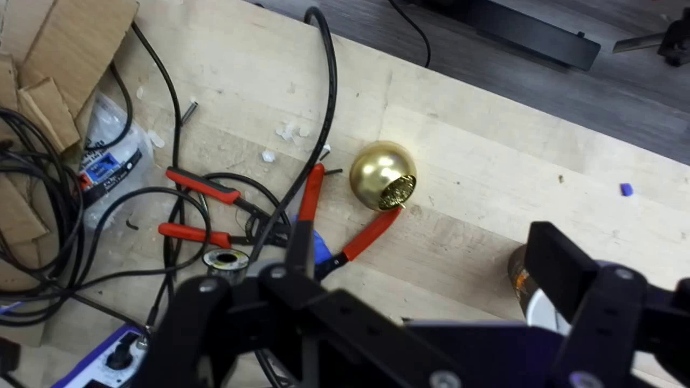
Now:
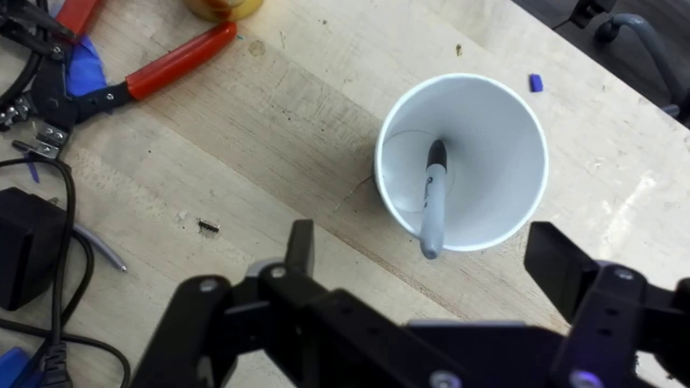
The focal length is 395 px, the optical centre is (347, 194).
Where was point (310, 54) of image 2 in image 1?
[452, 206]
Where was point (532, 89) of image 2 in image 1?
[624, 194]
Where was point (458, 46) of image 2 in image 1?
[560, 176]
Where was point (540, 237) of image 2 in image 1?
on the gripper
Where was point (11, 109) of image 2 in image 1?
hidden
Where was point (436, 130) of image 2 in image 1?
hidden
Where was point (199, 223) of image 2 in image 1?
[402, 318]
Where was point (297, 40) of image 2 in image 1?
[441, 198]
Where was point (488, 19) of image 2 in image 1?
[581, 151]
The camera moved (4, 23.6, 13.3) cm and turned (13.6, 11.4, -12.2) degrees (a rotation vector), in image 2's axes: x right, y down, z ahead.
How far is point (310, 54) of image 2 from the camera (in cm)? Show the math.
Same point in image 1: (452, 206)
Lens distortion: small
Without the rotation = (452, 206) rotated by (-13.6, -11.4, 12.2) degrees = (359, 314)
Parallax in y = 314 − 54 = 260 px
Pixels from centre = 314 − 194 = 120 px
Depth = (focal length × move down − pixels from centre × move ahead) ÷ parallax = (395 × 23.6 − 120 × 13.3) ÷ 260 = (9322 − 1596) ÷ 260 = 7726 ÷ 260 = 29.7 cm
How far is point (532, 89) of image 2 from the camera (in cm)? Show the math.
Same point in image 1: (624, 194)
Lens distortion: small
Without the rotation = (624, 194) rotated by (-13.6, -11.4, 12.2) degrees = (514, 332)
Parallax in y = 332 − 89 = 243 px
Pixels from centre = 332 − 194 = 138 px
Depth = (focal length × move down − pixels from centre × move ahead) ÷ parallax = (395 × 23.6 − 138 × 13.3) ÷ 243 = (9322 − 1835.4) ÷ 243 = 7486.6 ÷ 243 = 30.8 cm
